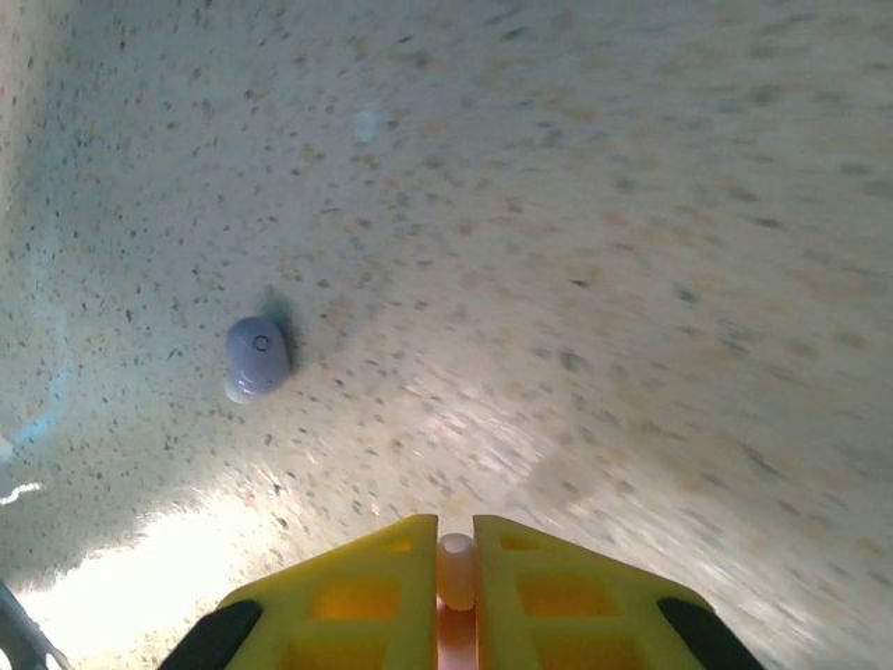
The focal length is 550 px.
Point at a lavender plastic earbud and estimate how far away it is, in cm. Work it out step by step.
Pixel: (256, 356)
Endpoints: (255, 315), (260, 393)
Apparent span = √((260 - 255)² + (393 - 315)²) = 78 px
True span ≈ 2.1 cm
Distance = focal length × true span / apparent span = 550 × 2.1 / 78 = 14.8 cm
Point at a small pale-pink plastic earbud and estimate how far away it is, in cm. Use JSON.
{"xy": [456, 570], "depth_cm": 8.5}
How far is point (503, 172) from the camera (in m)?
0.115
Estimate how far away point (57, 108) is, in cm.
19.0
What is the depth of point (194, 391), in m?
0.178
